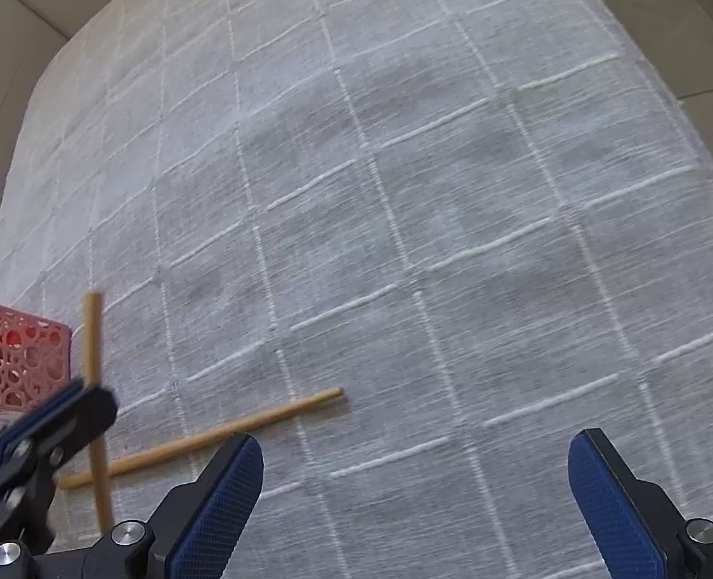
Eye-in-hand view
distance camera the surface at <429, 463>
Approx. 18.0 centimetres
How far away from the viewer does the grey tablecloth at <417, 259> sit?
Approx. 20.4 centimetres
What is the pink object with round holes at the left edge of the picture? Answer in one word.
Basket
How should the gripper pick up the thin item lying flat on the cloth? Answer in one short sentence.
Close the fingers gently across its narrow width near the middle, without snagging the fabric.
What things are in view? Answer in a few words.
Two wooden sticks, a pink holed container, a grey checked cloth, gripper fingers
